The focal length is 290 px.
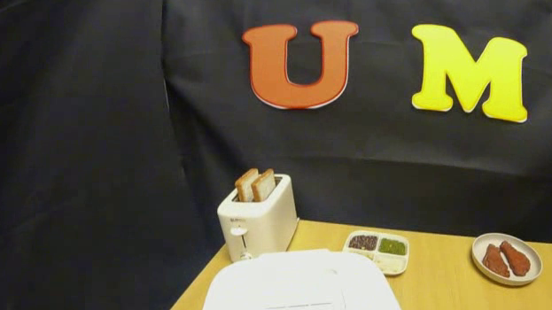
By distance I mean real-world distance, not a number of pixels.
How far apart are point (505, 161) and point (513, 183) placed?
82mm

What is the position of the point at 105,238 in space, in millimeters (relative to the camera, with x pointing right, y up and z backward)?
(-483, -218, -652)

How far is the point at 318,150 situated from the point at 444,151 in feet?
1.116

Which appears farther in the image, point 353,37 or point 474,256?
point 353,37

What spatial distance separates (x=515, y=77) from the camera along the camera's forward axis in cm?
53.2

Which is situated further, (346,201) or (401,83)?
(346,201)

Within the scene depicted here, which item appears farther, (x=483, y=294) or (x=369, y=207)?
(x=369, y=207)

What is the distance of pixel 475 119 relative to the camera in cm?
60.7

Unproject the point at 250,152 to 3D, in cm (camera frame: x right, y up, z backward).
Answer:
(-7.5, 0.9, -82.3)

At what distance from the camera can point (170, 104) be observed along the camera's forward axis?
0.816m

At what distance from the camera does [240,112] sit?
0.800 meters

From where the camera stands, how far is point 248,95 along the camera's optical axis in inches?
30.85

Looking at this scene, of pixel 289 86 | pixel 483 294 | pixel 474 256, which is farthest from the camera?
pixel 289 86

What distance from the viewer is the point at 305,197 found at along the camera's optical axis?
802mm

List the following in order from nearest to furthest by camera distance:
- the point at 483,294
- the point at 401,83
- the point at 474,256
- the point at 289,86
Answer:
1. the point at 483,294
2. the point at 474,256
3. the point at 401,83
4. the point at 289,86

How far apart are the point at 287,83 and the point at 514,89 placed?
611 mm

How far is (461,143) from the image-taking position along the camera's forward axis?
2.080 ft

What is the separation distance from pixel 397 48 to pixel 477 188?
48.5 cm

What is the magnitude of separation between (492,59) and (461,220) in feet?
1.766

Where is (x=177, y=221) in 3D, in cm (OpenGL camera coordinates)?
(-31.9, -22.1, -84.1)

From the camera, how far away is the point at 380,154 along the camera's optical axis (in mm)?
714

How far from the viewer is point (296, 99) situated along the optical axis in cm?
75.2

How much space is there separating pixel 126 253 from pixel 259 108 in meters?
0.597
